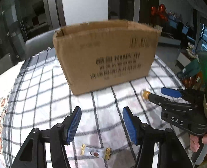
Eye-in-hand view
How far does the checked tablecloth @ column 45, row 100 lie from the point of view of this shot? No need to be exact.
22 cm
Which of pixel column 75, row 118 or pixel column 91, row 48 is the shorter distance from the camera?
pixel column 75, row 118
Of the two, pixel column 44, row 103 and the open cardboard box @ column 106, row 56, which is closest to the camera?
the open cardboard box @ column 106, row 56
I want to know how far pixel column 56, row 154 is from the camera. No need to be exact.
4 cm
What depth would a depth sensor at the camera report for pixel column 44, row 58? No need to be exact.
38 cm
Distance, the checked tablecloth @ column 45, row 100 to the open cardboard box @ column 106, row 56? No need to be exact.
21 cm
